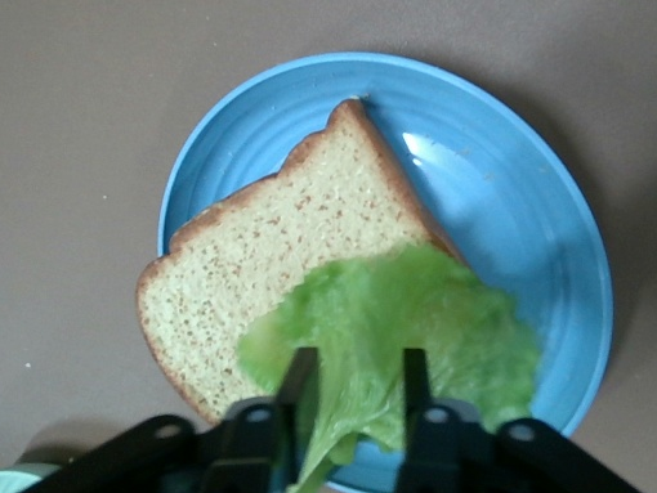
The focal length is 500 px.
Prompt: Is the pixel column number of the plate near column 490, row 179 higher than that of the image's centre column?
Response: yes

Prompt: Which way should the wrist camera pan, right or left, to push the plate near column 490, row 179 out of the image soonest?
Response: left

